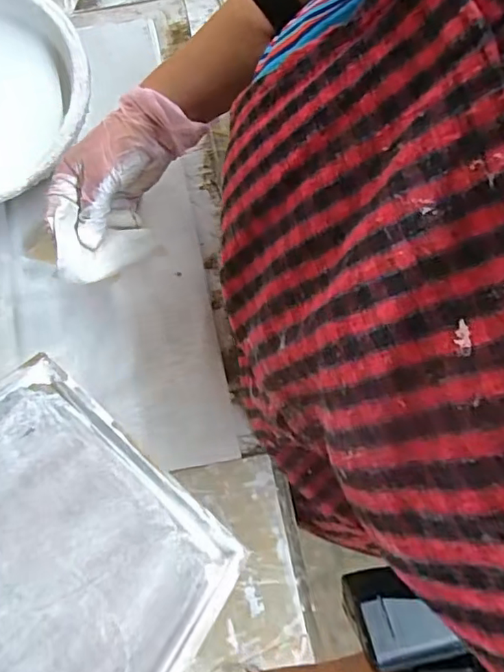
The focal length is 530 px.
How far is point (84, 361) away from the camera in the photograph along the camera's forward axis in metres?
0.49

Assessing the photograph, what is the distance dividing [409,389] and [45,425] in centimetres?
13.4

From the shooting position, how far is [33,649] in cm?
17.4

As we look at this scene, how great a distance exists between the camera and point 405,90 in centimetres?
17.2

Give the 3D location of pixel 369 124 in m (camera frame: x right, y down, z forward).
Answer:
(0.040, -0.075, 0.184)

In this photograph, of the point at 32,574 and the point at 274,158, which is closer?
the point at 32,574

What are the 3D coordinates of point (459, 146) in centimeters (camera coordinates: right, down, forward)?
(5.8, -5.7, 16.1)

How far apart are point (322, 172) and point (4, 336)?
0.38 metres

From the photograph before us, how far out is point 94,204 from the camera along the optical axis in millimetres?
351

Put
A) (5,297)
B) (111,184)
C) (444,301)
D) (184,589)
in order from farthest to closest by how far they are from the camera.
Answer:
(5,297)
(111,184)
(184,589)
(444,301)

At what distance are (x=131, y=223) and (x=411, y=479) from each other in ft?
0.92

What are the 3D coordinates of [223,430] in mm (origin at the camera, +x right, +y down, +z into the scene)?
(-34, 77, 523)

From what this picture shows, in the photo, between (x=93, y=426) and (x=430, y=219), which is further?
(x=93, y=426)

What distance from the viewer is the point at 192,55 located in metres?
0.33

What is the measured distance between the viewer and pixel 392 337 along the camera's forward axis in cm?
18.9

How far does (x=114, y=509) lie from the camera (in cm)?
21.2

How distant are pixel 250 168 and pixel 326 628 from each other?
1.28 m

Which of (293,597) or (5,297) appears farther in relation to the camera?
(293,597)

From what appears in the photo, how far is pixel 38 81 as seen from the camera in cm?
45.2

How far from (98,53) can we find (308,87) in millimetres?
398

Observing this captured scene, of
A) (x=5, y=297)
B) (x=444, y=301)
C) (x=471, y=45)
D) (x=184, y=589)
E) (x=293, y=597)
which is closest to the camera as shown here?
(x=471, y=45)

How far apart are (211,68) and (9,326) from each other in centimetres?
30.3

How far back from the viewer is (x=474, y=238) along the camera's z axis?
0.17 metres
